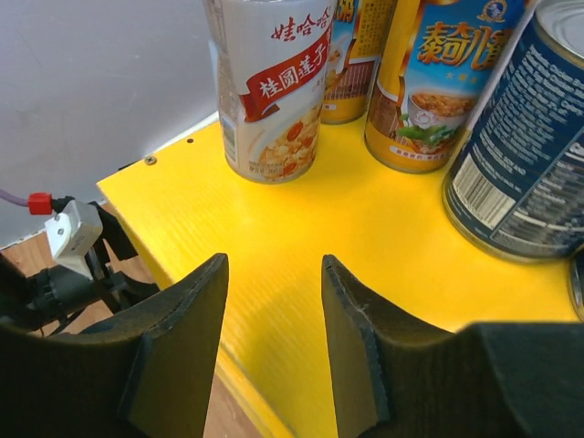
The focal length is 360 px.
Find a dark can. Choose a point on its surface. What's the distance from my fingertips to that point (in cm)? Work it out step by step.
Where the fingertips would meet: at (274, 263), depth: about 14.9 cm
Dark can: at (514, 186), depth: about 17.0 cm
Ahead = object depth - fingertip depth = 17.0 - 14.9 = 2.1 cm
Right of the fingertips: about 11.5 cm
Down from the fingertips: about -3.4 cm
Straight-line distance = sqrt(ahead^2 + right^2 + down^2) = sqrt(2.1^2 + 11.5^2 + (-3.4)^2) = 12.2 cm
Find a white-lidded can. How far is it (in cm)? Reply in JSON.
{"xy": [270, 43], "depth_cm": 15.7}
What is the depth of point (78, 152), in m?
0.625
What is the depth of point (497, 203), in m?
0.183
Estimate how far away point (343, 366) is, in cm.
9.0
